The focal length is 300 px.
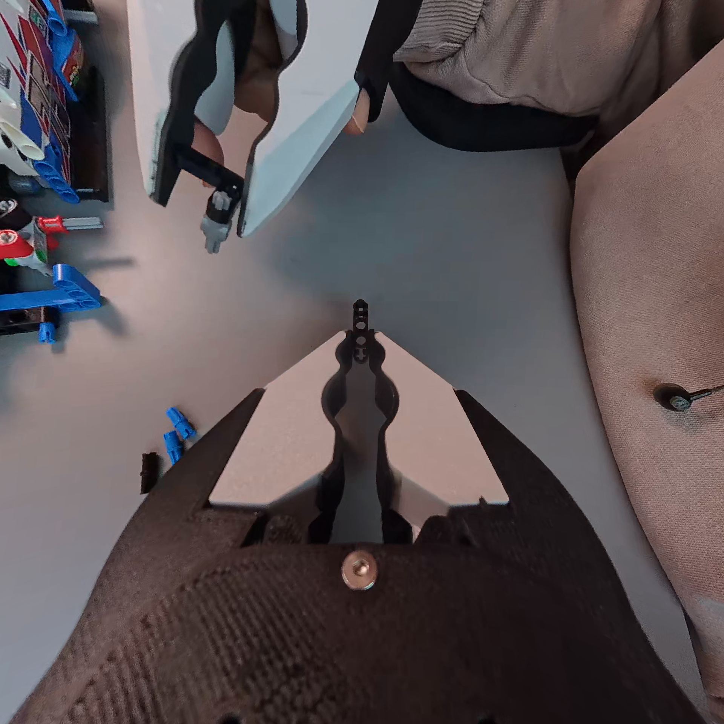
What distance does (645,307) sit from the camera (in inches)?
6.65

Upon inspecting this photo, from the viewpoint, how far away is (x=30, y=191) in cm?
15.0

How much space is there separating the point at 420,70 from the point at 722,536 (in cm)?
31.8

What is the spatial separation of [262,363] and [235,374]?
0.01 m

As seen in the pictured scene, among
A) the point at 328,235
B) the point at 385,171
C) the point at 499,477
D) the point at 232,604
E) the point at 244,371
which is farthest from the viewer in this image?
the point at 385,171

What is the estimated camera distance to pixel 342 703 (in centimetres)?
3.8

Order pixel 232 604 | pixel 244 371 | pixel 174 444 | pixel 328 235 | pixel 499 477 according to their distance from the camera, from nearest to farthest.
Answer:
pixel 232 604 → pixel 499 477 → pixel 174 444 → pixel 244 371 → pixel 328 235

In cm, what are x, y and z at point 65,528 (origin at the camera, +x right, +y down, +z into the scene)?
(-11.4, 6.4, 11.7)

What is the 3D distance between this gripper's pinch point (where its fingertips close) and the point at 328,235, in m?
0.07

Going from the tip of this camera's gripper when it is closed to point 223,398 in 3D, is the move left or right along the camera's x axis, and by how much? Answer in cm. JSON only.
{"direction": "left", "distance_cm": 6.6}

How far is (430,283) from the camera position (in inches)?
7.47

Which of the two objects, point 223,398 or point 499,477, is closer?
point 499,477

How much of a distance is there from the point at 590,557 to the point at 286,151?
13.4 cm

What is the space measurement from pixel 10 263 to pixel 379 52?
0.554 ft

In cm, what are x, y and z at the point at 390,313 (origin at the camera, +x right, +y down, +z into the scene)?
(1.7, -2.8, 17.7)

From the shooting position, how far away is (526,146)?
0.25 meters

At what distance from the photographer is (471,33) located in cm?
19.3

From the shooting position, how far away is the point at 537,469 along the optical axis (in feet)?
0.23

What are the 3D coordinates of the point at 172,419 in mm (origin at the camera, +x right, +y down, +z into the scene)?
(-83, 25, 132)

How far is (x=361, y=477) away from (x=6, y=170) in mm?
222

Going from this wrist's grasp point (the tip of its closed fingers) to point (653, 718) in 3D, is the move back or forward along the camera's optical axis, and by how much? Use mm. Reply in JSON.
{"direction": "back", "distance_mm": 115}

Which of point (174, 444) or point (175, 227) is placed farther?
point (175, 227)

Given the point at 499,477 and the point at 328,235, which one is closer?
the point at 499,477

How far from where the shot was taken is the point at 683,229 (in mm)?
161

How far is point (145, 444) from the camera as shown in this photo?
0.13 meters

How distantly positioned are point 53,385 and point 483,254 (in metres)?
0.24

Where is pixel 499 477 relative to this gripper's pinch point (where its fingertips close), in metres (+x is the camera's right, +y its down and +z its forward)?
(0.032, 0.041, -0.083)
